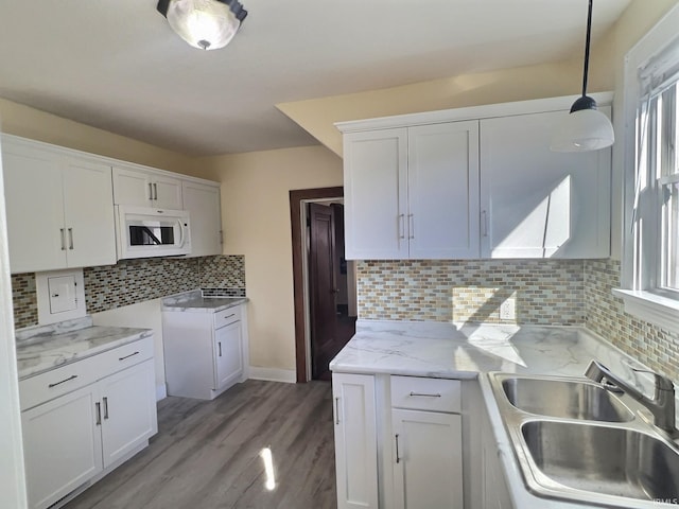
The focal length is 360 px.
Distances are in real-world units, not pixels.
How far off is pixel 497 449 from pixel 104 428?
2.40 m

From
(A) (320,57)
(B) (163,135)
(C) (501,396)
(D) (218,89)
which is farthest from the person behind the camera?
(B) (163,135)

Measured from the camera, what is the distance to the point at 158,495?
2170 mm

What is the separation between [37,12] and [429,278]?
233cm

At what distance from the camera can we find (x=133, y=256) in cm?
284

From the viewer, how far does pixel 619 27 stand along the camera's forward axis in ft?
5.40

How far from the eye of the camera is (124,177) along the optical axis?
2.80 meters

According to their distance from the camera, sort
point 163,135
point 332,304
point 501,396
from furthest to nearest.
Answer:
1. point 332,304
2. point 163,135
3. point 501,396

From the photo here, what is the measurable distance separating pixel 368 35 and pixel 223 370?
312 cm

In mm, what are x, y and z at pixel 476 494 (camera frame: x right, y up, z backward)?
(643, -1125, -1665)

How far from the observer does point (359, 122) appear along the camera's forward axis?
6.84 feet

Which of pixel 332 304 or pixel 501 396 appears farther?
pixel 332 304

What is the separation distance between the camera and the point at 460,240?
199 centimetres

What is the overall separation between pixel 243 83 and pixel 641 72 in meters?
1.99

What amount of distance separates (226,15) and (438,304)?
74.7 inches

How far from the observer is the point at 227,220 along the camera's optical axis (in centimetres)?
396

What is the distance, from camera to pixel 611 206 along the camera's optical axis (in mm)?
1776

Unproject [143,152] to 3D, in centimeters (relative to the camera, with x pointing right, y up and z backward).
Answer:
(-187, 98, -340)

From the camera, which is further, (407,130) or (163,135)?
(163,135)

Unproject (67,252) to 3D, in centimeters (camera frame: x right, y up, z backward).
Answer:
(-181, 1, -237)

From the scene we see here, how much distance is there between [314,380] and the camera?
12.6ft

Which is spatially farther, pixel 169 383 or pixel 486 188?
pixel 169 383

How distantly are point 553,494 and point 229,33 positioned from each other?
1961mm
